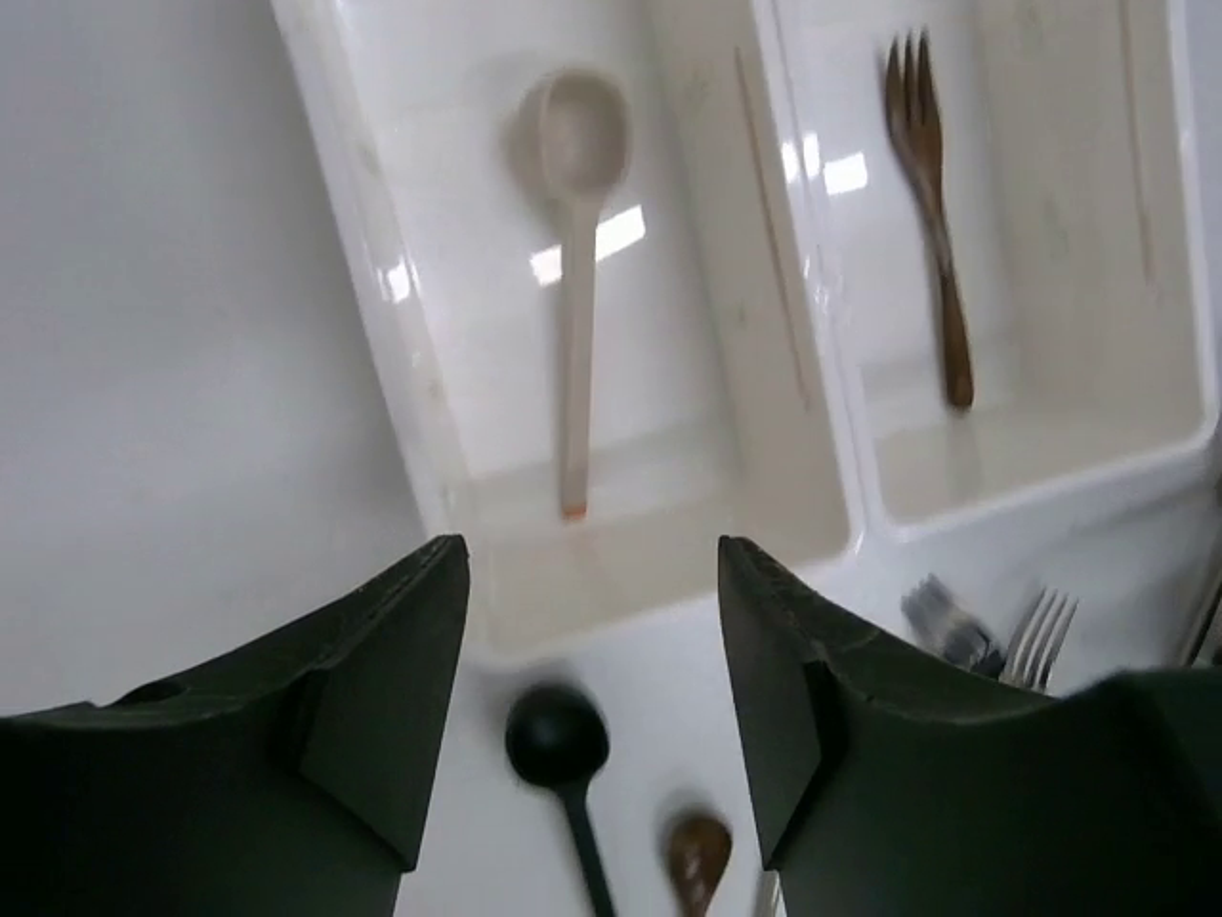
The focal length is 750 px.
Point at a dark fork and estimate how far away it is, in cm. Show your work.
Position in the image: (913, 119)
Edges: (903, 45), (954, 407)
Apparent size = √((954 − 903)² + (407 − 45)²) = 366 px
Actual size ≈ 15.9 cm
Depth = focal length × actual size ÷ apparent size = 750 × 15.9 ÷ 366 = 32.6 cm
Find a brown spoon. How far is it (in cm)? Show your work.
Position in the image: (697, 845)
Edges: (667, 865), (726, 865)
Apparent size = 726 − 667 = 59 px
Actual size ≈ 3.0 cm
Depth = focal length × actual size ÷ apparent size = 750 × 3.0 ÷ 59 = 38.1 cm
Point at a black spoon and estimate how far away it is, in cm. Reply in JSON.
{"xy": [558, 744], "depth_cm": 32.9}
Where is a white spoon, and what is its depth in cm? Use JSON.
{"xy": [579, 106], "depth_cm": 30.0}
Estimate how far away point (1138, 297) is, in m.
0.28
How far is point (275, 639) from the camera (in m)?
0.09
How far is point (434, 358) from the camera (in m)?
0.30
